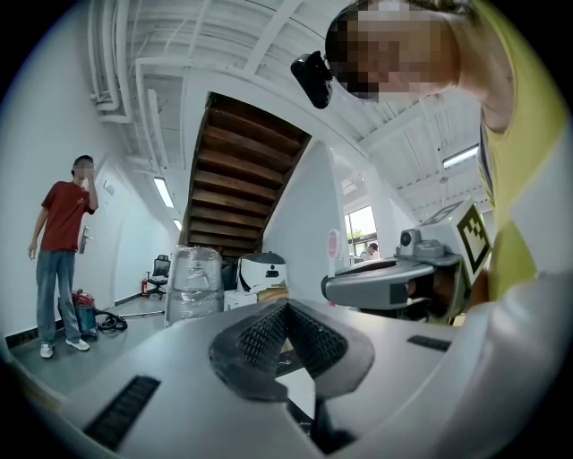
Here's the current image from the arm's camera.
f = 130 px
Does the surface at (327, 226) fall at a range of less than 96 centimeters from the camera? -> No
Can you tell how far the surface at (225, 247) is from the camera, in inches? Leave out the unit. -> 94
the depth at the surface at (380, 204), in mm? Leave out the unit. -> 1642
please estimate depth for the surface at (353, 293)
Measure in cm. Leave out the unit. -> 10
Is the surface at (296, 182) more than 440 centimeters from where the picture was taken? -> No
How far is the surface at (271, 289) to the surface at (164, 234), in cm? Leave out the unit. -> 467
